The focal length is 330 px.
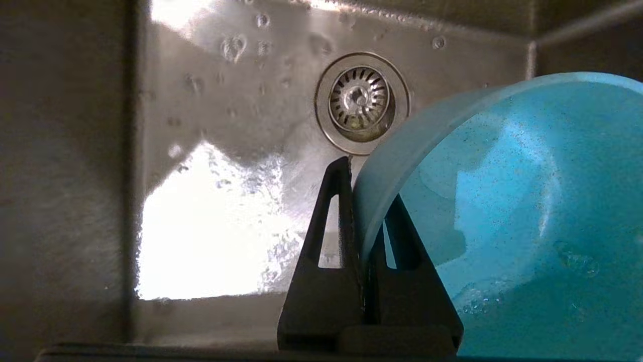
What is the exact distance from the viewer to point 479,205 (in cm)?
15.3

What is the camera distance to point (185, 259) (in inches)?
13.19

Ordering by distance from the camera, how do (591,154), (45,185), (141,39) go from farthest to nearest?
(141,39)
(45,185)
(591,154)

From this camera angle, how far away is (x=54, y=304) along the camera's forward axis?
0.639ft

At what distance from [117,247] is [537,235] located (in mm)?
312

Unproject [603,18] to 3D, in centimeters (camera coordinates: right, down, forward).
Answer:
(28.9, -17.2, 33.7)

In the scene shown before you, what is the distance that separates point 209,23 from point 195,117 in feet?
0.303

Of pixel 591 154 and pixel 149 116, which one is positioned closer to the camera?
pixel 591 154

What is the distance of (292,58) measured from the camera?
34.6 cm

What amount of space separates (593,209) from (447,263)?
0.065 metres

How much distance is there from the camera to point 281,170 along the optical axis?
1.162ft

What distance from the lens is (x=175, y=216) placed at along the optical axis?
1.080 feet

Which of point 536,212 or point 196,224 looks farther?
point 196,224

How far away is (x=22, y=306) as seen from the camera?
6.59 inches

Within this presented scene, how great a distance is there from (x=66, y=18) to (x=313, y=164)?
9.23 inches

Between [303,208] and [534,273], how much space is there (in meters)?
0.244

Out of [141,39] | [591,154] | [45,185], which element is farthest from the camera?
[141,39]

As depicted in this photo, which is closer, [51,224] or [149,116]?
[51,224]

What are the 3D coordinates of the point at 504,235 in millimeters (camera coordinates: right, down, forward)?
(87, 24, 157)

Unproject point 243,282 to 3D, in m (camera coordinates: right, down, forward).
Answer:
(-0.085, 0.104, 0.353)

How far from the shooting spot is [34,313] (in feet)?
0.581

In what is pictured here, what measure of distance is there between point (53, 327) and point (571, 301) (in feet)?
0.911

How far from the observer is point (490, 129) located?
5.39 inches
